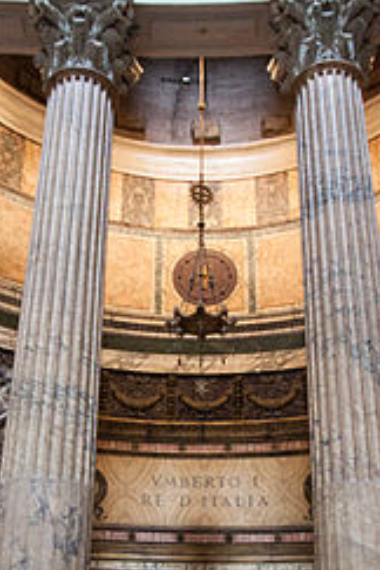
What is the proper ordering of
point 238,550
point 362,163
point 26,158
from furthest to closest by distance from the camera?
point 26,158, point 238,550, point 362,163

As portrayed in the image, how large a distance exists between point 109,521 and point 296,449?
120 inches

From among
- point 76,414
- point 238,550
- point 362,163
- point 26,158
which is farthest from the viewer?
point 26,158

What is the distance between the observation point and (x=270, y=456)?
10.5 metres

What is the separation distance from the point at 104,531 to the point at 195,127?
7.48 meters

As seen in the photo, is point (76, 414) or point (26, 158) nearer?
point (76, 414)

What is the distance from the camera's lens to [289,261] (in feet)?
39.5

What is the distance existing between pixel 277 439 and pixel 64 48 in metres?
6.22

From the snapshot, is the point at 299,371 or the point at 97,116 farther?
the point at 299,371

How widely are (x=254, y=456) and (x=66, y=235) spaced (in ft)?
17.5

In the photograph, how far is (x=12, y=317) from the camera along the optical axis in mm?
10045

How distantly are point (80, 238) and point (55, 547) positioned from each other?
2957 mm

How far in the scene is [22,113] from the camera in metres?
11.8

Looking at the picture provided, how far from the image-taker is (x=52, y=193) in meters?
7.08

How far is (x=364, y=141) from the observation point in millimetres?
7455

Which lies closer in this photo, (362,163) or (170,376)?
(362,163)

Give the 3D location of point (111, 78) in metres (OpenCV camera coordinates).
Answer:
(-0.86, -2.18, 7.92)

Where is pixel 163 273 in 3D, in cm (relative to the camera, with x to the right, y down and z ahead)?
(-47, -15, 1219)

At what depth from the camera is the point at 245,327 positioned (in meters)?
11.6

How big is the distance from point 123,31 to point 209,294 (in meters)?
4.89

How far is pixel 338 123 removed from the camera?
24.3 feet

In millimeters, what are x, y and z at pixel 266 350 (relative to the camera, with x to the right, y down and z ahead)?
(1235, 1106, 11328)

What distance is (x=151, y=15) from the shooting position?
8624 millimetres
